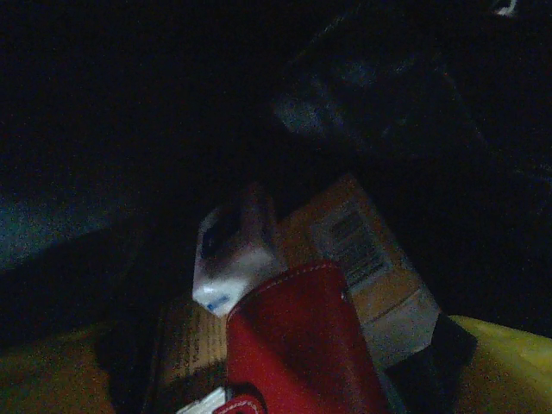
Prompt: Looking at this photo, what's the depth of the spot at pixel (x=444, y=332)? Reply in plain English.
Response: The spot at pixel (x=444, y=332) sits about 86 mm away.

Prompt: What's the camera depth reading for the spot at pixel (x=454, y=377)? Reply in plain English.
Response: Close to 83 mm.

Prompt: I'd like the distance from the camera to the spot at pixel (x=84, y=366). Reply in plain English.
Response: Roughly 71 mm.

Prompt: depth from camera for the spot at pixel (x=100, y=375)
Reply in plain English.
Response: 77 mm.

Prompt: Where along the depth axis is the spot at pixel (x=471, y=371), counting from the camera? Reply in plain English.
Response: Roughly 76 mm from the viewpoint.

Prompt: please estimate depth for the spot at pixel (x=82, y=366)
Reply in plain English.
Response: Depth: 70 mm.

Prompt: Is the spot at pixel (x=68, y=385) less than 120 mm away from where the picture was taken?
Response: Yes.

